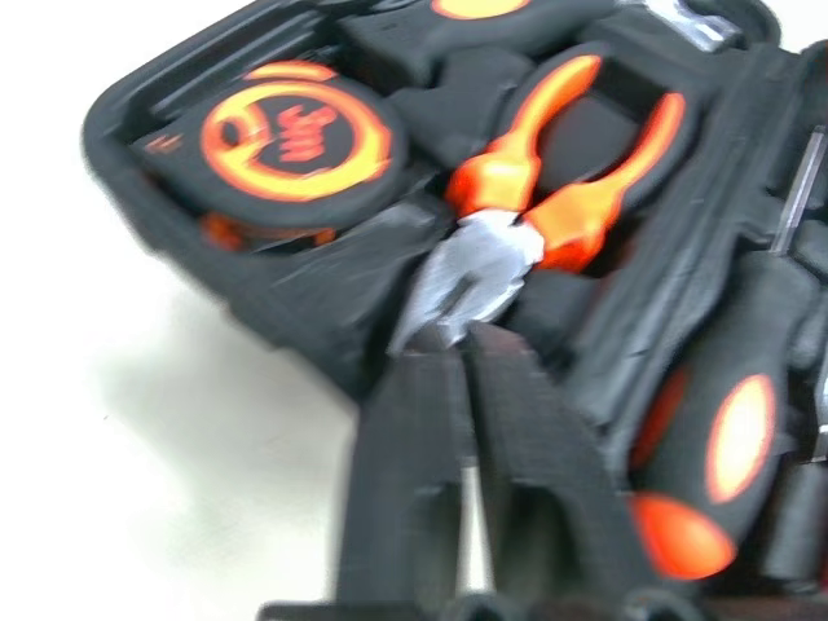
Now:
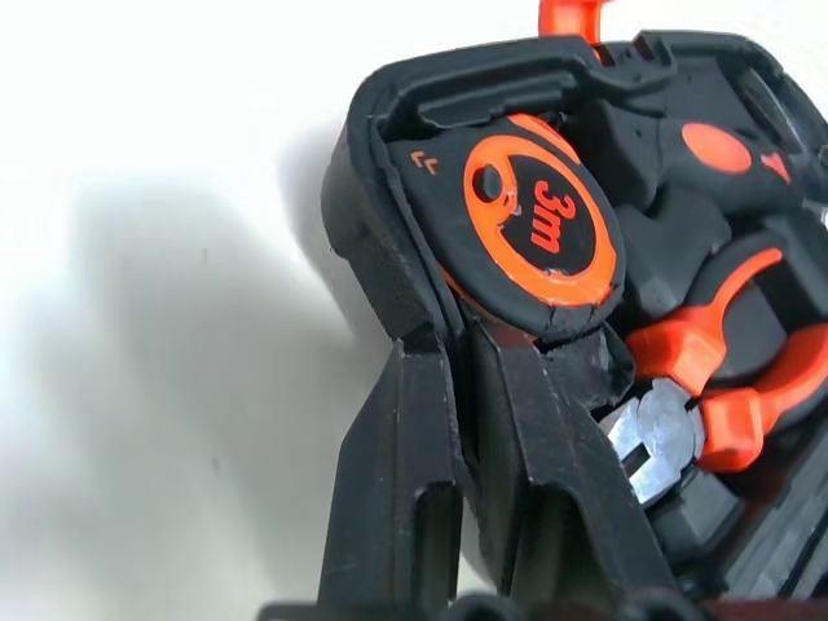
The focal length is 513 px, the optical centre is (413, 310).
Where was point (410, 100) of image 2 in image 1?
moved
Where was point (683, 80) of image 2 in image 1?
out of view
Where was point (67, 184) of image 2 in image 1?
out of view
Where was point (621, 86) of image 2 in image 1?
out of view
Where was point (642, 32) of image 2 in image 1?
out of view
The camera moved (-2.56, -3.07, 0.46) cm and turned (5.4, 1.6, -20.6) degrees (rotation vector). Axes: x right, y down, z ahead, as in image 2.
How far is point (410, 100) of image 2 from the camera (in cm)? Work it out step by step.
Same point in image 1: it moved, so can't triangulate
Depth by eye ≈ 11.3 cm
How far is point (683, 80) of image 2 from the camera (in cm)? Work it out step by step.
Same point in image 1: out of view, so can't triangulate
Depth by eye ≈ 16.0 cm
